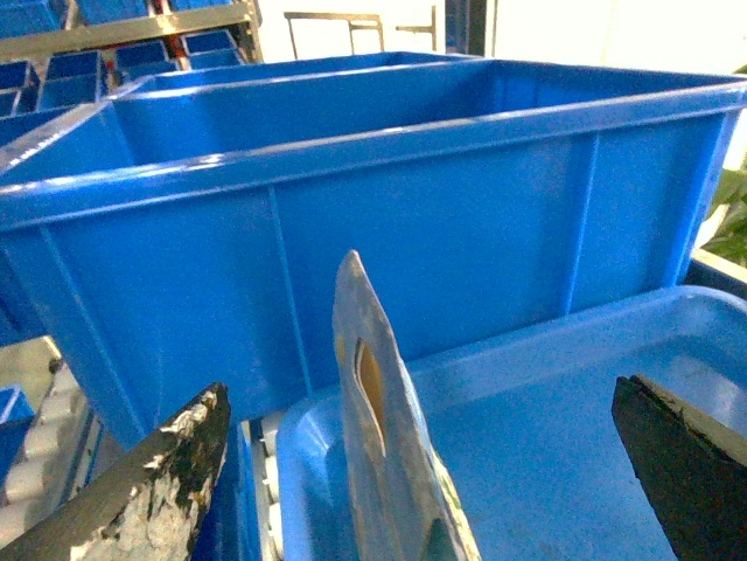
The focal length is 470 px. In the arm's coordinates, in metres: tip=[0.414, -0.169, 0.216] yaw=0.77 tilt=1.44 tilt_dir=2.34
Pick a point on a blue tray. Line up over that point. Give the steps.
Blue tray: pixel (517, 403)
Spot straight below the gripper: (427, 422)
Offset right in the image: about 0.069 m
Offset up in the image: about 0.134 m
Image right, in the arm's axes = (cos(yaw), sin(yaw)) = (cos(0.77), sin(0.77)) = (0.718, 0.696)
Image up, in the arm's axes = (-sin(yaw), cos(yaw)) = (-0.696, 0.718)
Move = offset right * image right + offset up * image up = 0.069 * (0.718, 0.696) + 0.134 * (-0.696, 0.718) = (-0.044, 0.144) m
New position = tip + move = (0.414, -0.169) + (-0.044, 0.144) = (0.370, -0.025) m
Distance to move = sqrt((-0.044)^2 + 0.144^2) = 0.151 m
Lined up before the move (within 0.02 m)? 0.151 >= 0.02, so no
